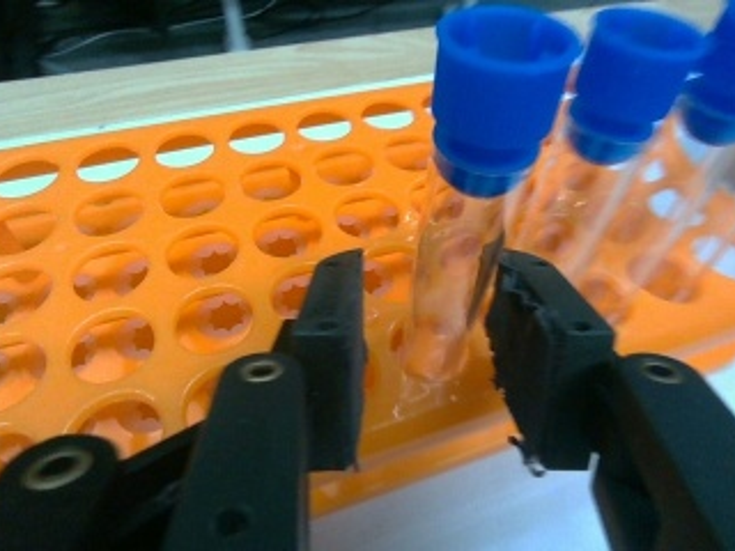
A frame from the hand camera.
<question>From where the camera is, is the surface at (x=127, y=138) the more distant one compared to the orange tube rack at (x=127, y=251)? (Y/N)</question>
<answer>Y</answer>
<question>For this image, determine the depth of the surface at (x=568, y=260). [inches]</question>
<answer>3.5in</answer>
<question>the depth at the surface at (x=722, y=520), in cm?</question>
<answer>4.5cm</answer>
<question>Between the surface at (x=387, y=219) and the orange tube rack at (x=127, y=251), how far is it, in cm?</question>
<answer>7.0cm</answer>
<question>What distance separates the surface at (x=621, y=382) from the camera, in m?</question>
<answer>0.065m</answer>
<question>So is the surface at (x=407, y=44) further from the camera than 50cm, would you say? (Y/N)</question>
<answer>N</answer>
